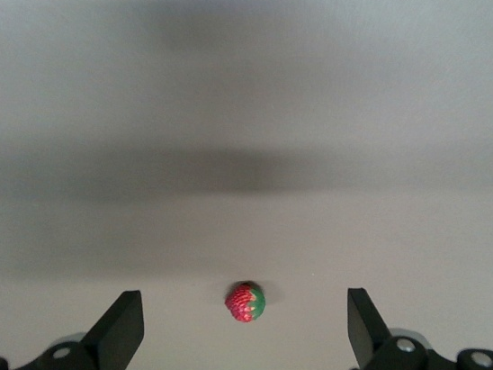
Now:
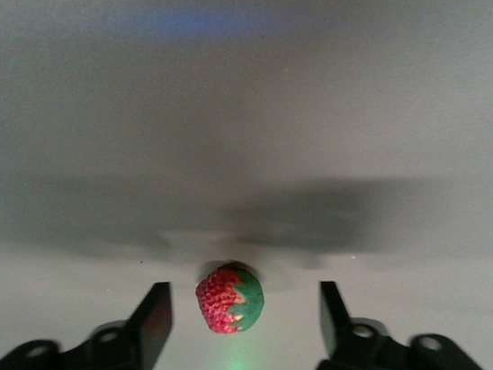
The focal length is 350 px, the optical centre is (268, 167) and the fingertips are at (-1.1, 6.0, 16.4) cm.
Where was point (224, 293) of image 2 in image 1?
[244, 295]
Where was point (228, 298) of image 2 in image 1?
[246, 297]
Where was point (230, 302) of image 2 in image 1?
[248, 300]
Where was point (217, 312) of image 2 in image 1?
[240, 306]
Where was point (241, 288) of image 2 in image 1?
[254, 291]
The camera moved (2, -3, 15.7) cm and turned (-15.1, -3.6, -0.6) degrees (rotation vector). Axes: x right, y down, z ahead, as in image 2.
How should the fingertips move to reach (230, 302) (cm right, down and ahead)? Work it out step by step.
In image 1: (248, 300)
Lens distortion: small
With the camera's turn undone = (248, 300) rotated by (15.1, 3.6, 0.6) degrees = (270, 202)
Shift in y = 202 - 302 = -100 px
Pixels from centre = 202 - 167 = 35 px
Depth = (focal length * move down - pixels from centre * move ahead) / shift = (350 * (-3) - 35 * 15.7) / (-100) = (-1050 - 549.5) / (-100) = -1599.5 / (-100) = 16.0 cm
Right of the camera = (x - centre x) * depth / focal length = (230 - 268) * 16.0 / 350 = -1.7 cm
Down from the camera = (y - centre y) * depth / focal length = (302 - 167) * 16.0 / 350 = 6.2 cm
Offset = (right, down, depth) - fingertips = (-1.7, 6.2, 16.0) - (-1.1, 6.0, 16.4) = (-0.6, 0.2, -0.4) cm
Would closing now pinch that exact spot? yes
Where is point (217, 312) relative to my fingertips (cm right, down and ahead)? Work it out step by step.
In image 1: (240, 306)
Lens distortion: small
With the camera's turn undone = (240, 306) rotated by (15.1, 3.6, 0.6) degrees = (262, 207)
Shift in y = 207 - 312 = -105 px
Pixels from centre = 207 - 167 = 40 px
Depth = (focal length * move down - pixels from centre * move ahead) / shift = (350 * (-3) - 40 * 15.7) / (-105) = (-1050 - 628) / (-105) = -1678 / (-105) = 16.0 cm
Right of the camera = (x - centre x) * depth / focal length = (217 - 268) * 16.0 / 350 = -2.3 cm
Down from the camera = (y - centre y) * depth / focal length = (312 - 167) * 16.0 / 350 = 6.6 cm
Offset = (right, down, depth) - fingertips = (-2.3, 6.6, 16.0) - (-1.1, 6.0, 16.4) = (-1.2, 0.6, -0.4) cm
Would closing now pinch that exact spot? yes
